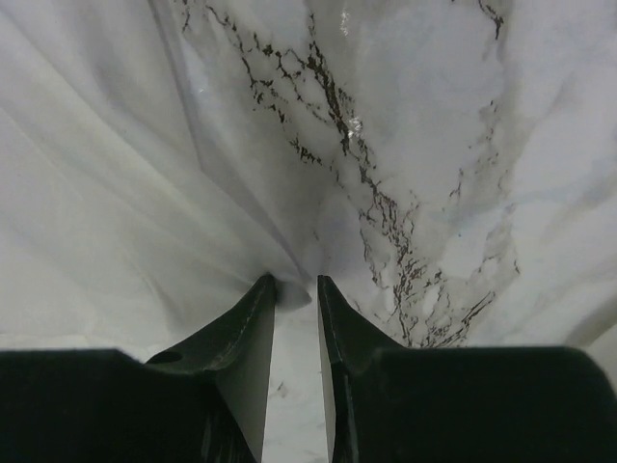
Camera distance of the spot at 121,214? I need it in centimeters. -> 13.2
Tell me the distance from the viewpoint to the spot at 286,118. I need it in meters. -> 0.115
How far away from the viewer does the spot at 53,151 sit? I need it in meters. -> 0.116
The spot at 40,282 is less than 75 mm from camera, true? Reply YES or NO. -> NO.
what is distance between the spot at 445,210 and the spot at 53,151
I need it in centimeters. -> 13.2
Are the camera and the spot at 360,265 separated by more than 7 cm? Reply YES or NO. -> YES.
